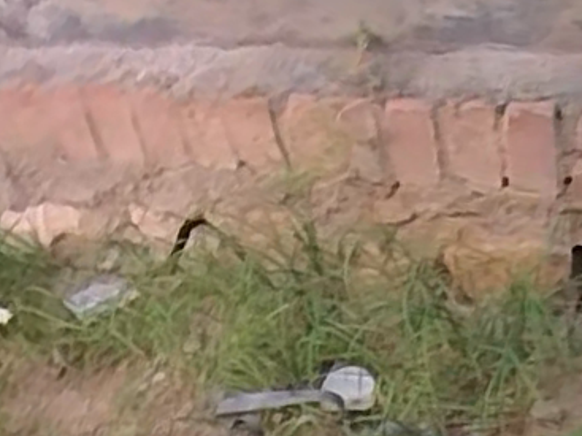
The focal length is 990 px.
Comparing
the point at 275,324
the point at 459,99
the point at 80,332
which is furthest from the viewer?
the point at 80,332

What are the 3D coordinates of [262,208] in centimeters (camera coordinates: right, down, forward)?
(-3.3, -1.2, 119.1)

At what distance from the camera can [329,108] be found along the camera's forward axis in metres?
1.045

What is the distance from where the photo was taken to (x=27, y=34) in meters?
1.261

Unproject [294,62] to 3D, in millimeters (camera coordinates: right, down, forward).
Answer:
(4, -171, 1090)

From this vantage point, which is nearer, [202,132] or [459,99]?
[459,99]

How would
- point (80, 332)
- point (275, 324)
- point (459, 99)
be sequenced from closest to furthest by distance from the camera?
1. point (459, 99)
2. point (275, 324)
3. point (80, 332)

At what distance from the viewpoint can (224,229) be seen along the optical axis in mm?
1225

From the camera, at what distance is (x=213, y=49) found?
1.137 metres

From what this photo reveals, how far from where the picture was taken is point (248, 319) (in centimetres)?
115.5

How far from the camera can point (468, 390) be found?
3.421ft

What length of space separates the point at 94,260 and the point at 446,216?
50.5cm

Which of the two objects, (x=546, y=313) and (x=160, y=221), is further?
(x=160, y=221)

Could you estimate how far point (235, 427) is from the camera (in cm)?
108.7

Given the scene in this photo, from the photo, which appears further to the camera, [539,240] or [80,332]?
[80,332]

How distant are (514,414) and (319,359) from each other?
221mm

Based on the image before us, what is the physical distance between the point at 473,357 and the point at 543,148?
238mm

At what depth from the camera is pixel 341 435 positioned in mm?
1025

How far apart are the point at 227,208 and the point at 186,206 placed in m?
0.055

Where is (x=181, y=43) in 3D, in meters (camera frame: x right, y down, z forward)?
(-0.126, -0.202, 1.161)

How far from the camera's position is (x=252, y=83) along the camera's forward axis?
1.121 m

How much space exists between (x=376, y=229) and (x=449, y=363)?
0.184 m

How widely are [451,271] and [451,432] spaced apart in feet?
0.612
